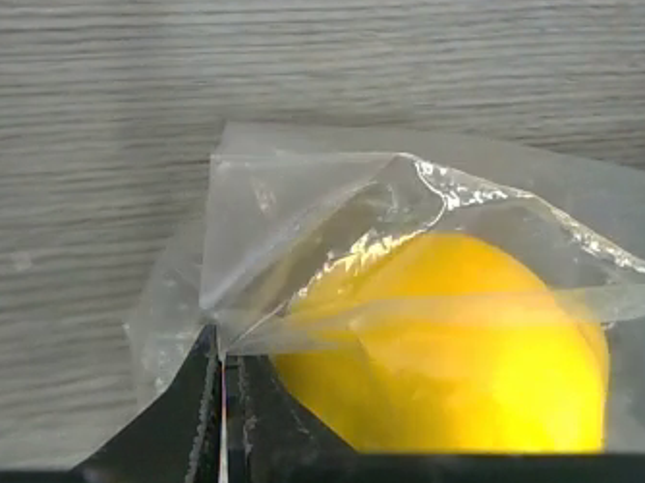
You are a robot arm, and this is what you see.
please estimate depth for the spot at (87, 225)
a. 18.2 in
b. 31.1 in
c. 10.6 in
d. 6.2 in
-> d
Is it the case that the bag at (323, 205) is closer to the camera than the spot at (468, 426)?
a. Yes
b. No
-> b
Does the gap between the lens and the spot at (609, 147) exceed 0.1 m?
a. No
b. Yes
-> b
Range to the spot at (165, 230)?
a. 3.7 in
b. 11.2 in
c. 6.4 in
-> c
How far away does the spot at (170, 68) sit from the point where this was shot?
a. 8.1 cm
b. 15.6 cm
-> b
